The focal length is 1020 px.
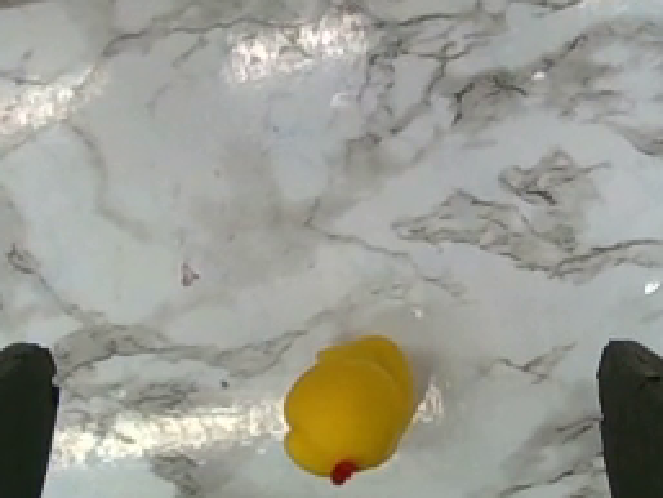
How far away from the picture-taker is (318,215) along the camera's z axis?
366 mm

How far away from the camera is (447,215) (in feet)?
1.164

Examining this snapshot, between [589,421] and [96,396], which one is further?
[96,396]

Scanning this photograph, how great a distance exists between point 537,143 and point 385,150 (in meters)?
0.053

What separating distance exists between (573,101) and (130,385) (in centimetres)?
19.6

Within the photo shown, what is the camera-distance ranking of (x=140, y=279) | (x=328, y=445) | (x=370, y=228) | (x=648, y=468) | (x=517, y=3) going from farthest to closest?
(x=140, y=279) > (x=370, y=228) > (x=517, y=3) > (x=328, y=445) > (x=648, y=468)

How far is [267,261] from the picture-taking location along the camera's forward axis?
373 millimetres

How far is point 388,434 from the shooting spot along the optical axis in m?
0.325

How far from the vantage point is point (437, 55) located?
0.349 metres

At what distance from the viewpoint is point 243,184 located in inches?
14.62

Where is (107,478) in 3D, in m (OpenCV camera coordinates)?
(-0.088, 0.090, 0.400)

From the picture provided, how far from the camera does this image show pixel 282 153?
0.366m

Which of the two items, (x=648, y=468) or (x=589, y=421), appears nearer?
(x=648, y=468)

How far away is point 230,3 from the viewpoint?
1.192ft

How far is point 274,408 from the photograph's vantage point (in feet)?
1.247

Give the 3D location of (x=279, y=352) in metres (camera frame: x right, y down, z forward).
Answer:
(-0.019, 0.038, 0.376)

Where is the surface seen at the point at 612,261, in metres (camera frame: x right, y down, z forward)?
(0.096, 0.004, 0.344)

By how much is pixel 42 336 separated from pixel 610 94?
232mm

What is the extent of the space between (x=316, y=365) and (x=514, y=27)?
132mm

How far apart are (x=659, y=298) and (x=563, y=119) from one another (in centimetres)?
6.9

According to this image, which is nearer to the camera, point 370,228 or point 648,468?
point 648,468

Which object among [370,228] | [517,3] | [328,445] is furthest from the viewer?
[370,228]

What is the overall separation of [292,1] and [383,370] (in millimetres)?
133
